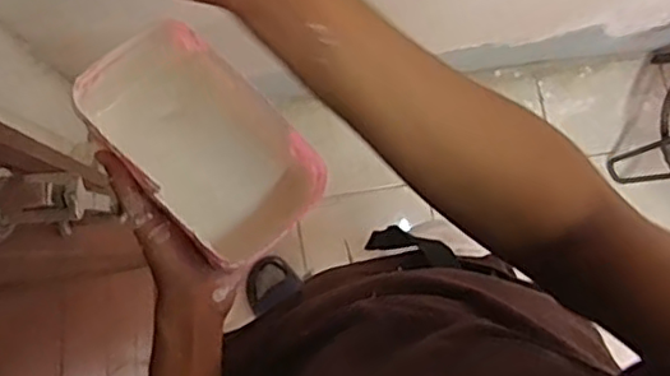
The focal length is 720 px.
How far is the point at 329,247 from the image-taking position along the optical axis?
151.7 centimetres

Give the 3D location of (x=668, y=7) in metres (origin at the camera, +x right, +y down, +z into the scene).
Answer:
(0.594, -0.330, 1.323)

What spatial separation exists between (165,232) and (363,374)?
184 mm

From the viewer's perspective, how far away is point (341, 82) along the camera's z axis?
0.402 m

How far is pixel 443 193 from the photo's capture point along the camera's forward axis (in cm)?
43.8

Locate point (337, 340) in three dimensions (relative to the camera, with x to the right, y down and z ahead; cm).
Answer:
(0.0, 10.0, 49.9)

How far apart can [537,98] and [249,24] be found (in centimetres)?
135.2

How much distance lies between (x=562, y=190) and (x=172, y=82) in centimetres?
30.3

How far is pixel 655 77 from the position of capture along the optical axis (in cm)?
165.3

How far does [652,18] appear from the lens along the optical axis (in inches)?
53.86

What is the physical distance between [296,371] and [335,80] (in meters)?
0.199

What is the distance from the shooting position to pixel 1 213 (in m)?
0.499

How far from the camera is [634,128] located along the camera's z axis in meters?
1.656

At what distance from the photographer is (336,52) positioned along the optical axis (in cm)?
39.6

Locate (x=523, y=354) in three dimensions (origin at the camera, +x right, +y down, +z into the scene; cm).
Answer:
(9.1, 8.0, 37.7)

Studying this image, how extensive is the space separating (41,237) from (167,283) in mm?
206

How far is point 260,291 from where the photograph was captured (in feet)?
5.024
